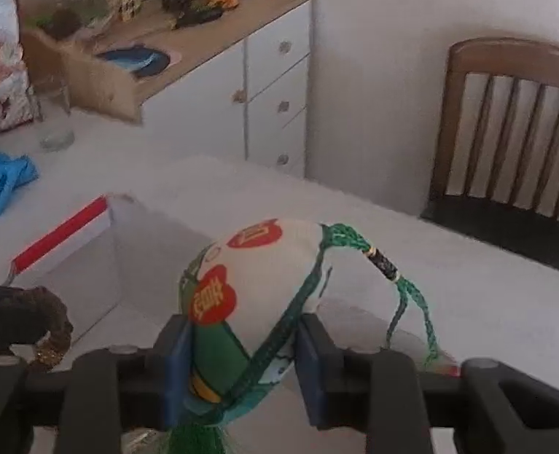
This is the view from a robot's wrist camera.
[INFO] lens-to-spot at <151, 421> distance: 3.7 in
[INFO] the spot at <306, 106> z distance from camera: 48.1 in
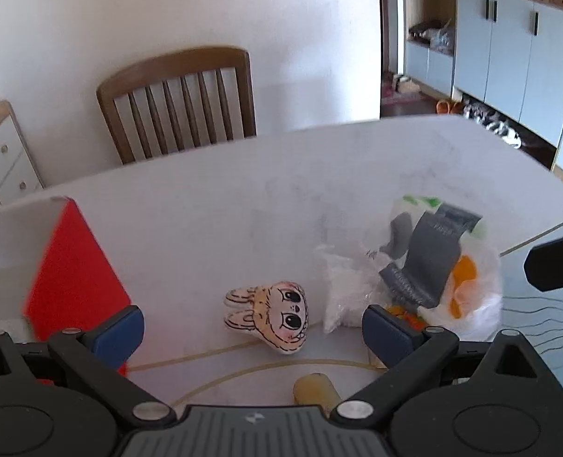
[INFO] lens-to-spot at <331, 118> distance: 47.6 in
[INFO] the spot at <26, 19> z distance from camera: 25.6 in
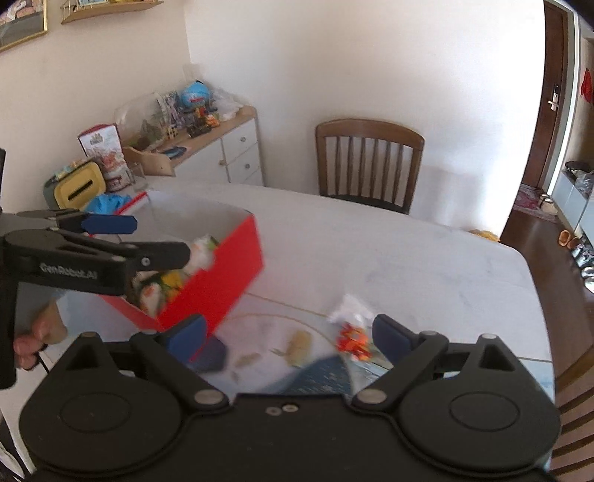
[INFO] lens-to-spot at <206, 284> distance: 12.8 in
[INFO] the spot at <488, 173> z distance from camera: 36.5 in
